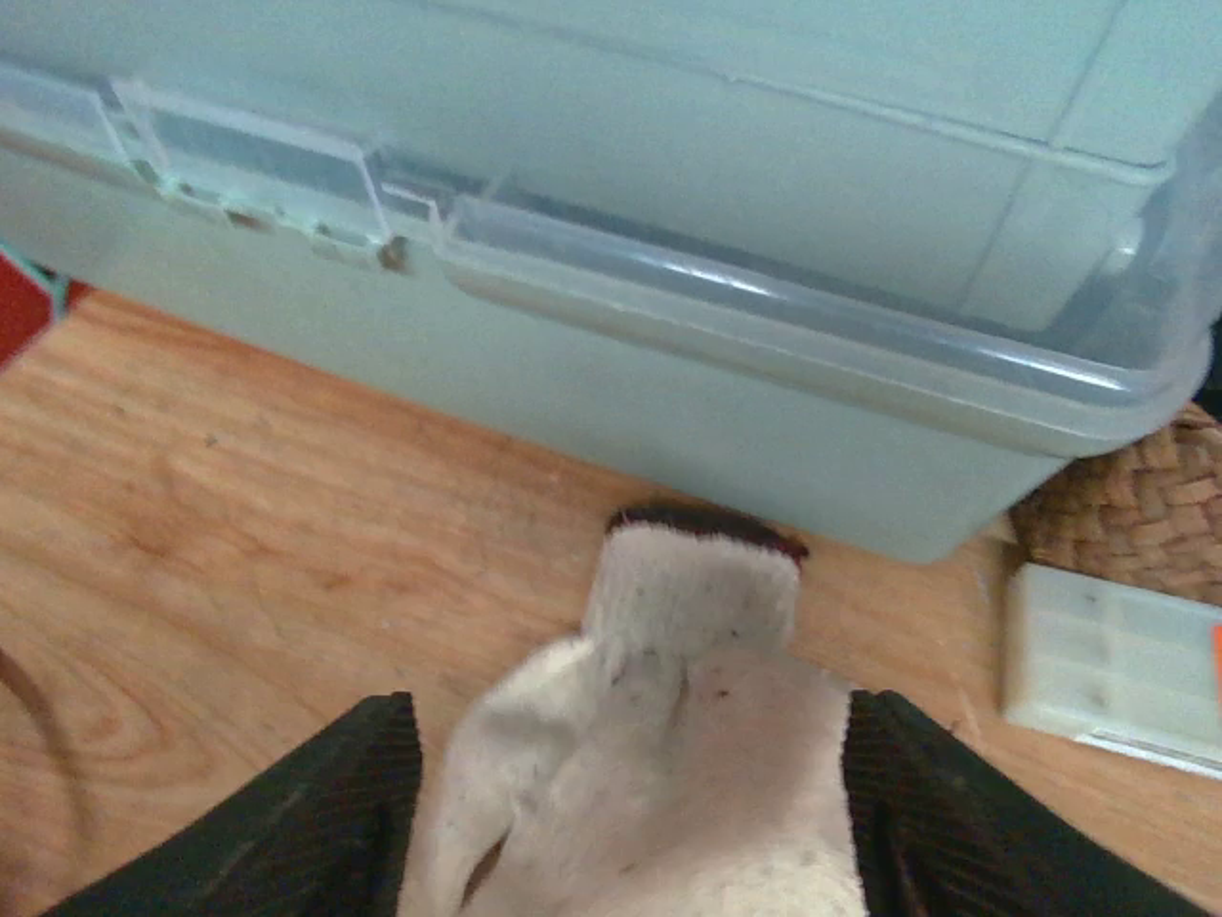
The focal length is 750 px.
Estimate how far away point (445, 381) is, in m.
0.249
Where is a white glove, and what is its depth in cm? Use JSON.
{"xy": [650, 631], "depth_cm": 23.0}
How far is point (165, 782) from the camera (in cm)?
21.6
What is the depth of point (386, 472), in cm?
27.2
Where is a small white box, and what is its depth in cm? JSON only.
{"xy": [1108, 660], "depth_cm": 21.5}
